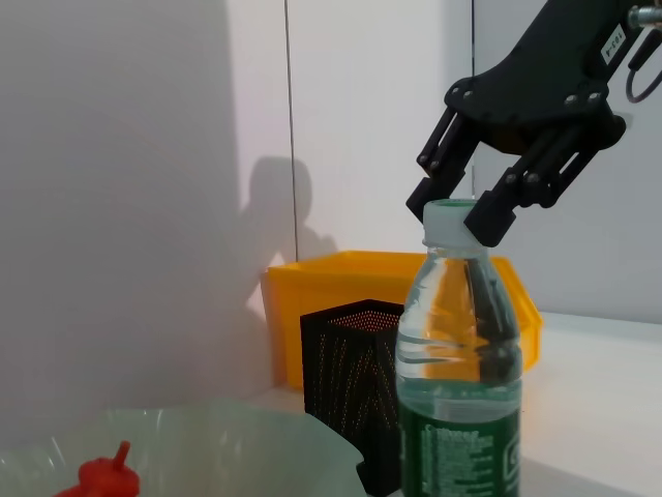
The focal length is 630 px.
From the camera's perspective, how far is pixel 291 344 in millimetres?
612

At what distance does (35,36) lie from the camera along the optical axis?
0.423m

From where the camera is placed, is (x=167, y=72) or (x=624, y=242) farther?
(x=624, y=242)

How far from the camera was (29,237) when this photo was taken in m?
0.423

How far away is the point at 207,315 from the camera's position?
0.550 m

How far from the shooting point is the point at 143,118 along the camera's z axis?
0.491 meters

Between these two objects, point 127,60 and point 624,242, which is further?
point 624,242

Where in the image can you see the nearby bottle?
(460,384)

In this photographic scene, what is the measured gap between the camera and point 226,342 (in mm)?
570

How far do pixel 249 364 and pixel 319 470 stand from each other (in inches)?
10.40

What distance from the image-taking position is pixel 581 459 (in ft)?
1.487

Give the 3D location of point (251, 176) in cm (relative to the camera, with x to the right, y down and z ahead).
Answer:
(-6.7, -7.0, 58.8)

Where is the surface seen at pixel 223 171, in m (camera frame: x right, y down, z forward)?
(-0.088, -0.071, 0.560)

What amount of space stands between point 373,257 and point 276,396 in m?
0.183

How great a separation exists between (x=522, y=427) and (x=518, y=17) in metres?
0.629

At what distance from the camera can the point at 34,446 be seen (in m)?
0.379

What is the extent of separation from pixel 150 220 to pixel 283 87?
0.207 meters

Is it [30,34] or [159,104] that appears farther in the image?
[159,104]
